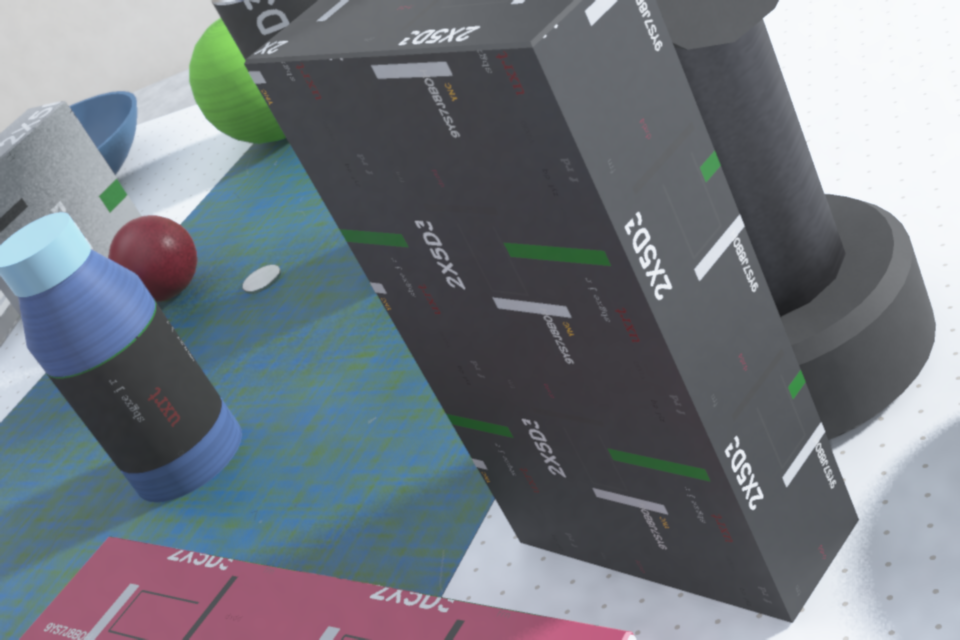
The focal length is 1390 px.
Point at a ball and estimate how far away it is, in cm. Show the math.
Pixel: (156, 254)
Edge pixels: (125, 224), (189, 282)
Size in the image = sqrt((189 - 125)^2 + (282 - 224)^2) = 86 px
Actual size: about 3.9 cm
Depth = focal length * actual size / size in the image = 1390 * 3.9 / 86 = 63.0 cm
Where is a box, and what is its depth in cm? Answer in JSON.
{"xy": [570, 281], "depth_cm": 30.0}
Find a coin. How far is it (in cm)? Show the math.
Pixel: (261, 279)
Edge pixels: (244, 290), (278, 268)
Size in the image = sqrt((278 - 244)^2 + (290 - 268)^2) = 40 px
Actual size: about 1.8 cm
Depth = focal length * actual size / size in the image = 1390 * 1.8 / 40 = 62.5 cm
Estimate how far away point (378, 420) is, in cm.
48.9
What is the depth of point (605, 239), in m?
0.282
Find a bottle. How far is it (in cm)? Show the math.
Pixel: (117, 361)
Edge pixels: (20, 229), (208, 480)
Size in the image = sqrt((208 - 20)^2 + (480 - 229)^2) = 314 px
Actual size: about 11.0 cm
Depth = focal length * actual size / size in the image = 1390 * 11.0 / 314 = 48.7 cm
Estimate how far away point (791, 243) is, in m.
0.370
